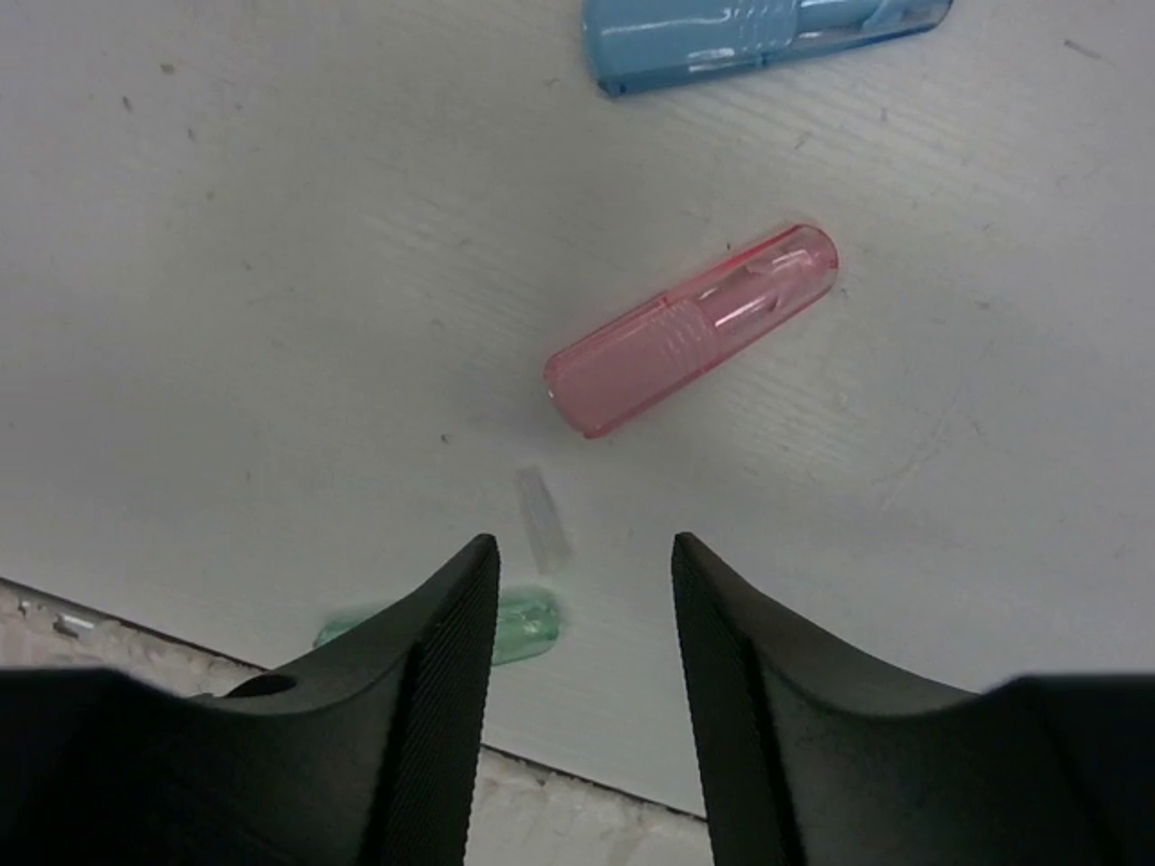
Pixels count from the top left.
* **estimated width of the pink capsule at (695,331):** 24 millimetres
* **the green capsule at (529,626) distance from viewpoint:** 233 millimetres
* **physical length of the pink capsule at (695,331):** 85 millimetres
